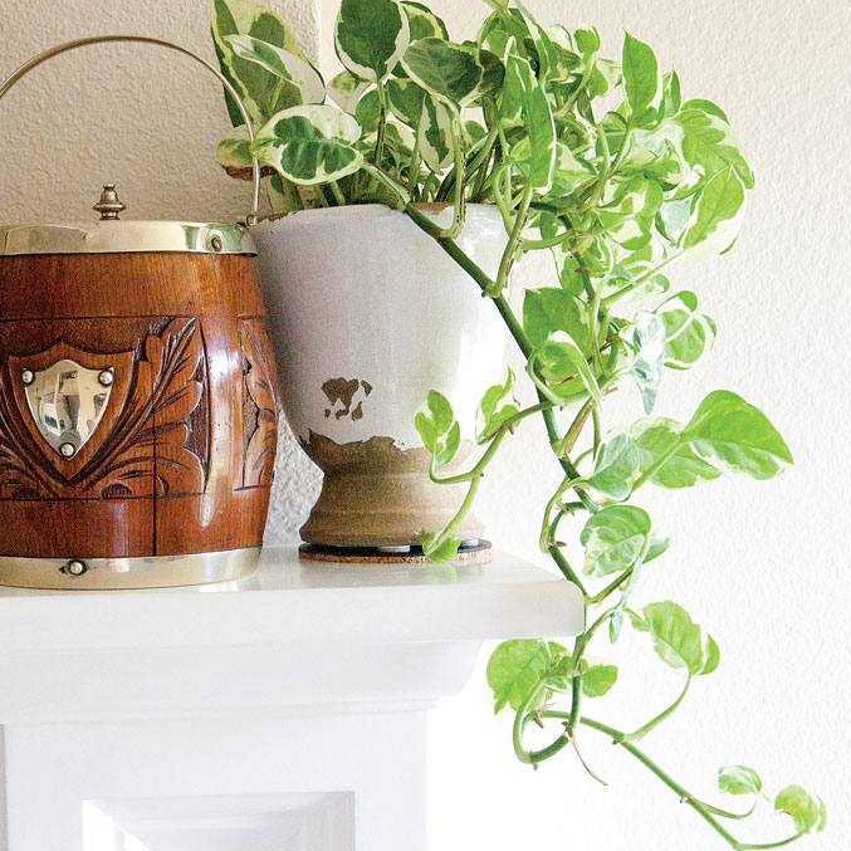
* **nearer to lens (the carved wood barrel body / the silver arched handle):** The carved wood barrel body.
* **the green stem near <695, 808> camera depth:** 94.8 cm.
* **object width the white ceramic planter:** 11.2 cm.
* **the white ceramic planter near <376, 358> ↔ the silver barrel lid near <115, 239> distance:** 14.3 cm.
